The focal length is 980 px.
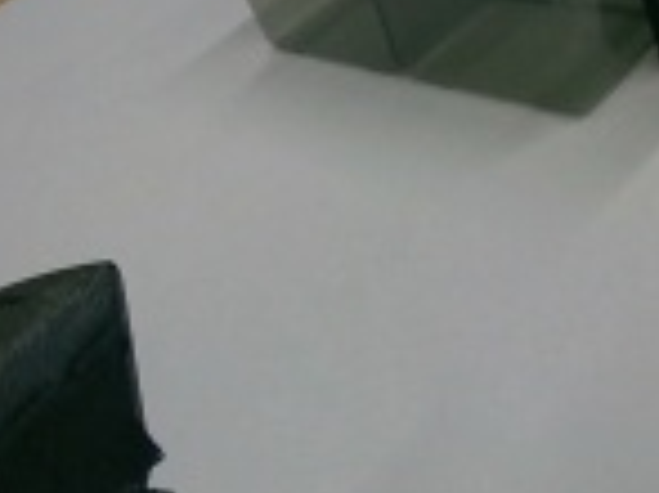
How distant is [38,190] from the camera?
0.31m

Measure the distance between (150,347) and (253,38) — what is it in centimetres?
14.5

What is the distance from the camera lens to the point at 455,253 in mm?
218

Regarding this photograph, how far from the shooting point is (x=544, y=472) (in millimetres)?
163

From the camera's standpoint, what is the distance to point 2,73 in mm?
392

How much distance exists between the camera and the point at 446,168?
245 mm

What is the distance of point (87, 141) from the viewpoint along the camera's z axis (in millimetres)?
326

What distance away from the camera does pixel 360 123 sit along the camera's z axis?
27.6 cm

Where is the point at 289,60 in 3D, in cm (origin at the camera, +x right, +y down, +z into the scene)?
(-1.1, -5.7, 31.9)

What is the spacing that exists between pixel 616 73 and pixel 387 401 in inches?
4.29

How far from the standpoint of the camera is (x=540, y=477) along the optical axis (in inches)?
6.39

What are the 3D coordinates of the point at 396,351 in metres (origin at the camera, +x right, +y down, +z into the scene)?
(0.014, 0.022, 0.200)

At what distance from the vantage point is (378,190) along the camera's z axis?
24.8 cm

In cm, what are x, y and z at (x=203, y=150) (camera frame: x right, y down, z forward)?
(-3.4, -2.7, 29.5)
